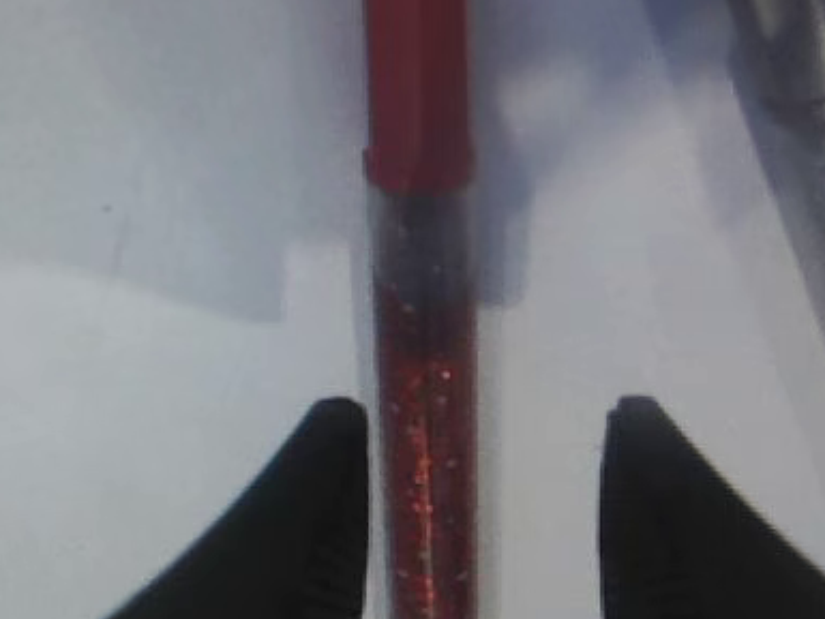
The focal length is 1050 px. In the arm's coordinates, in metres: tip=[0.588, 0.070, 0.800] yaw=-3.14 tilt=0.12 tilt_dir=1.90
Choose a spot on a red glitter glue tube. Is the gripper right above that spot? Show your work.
Red glitter glue tube: pixel (421, 320)
Where the gripper would land: (478, 350)
Offset right in the image: about -0.008 m
Offset up in the image: about 0.006 m
Image right, in the arm's axes = (cos(yaw), sin(yaw)) = (cos(-3.14), sin(-3.14)) = (-1.000, -0.002)
Image up, in the arm's axes = (-sin(yaw), cos(yaw)) = (0.002, -1.000)
Move = offset right * image right + offset up * image up = -0.008 * (-1.000, -0.002) + 0.006 * (0.002, -1.000) = (0.008, -0.006) m
Goal = tip + move = (0.588, 0.070) + (0.008, -0.006) = (0.596, 0.064) m
Distance to move = sqrt(0.008^2 + (-0.006)^2) = 0.010 m
Lined up (within 0.02 m)? 0.010 < 0.02, so yes
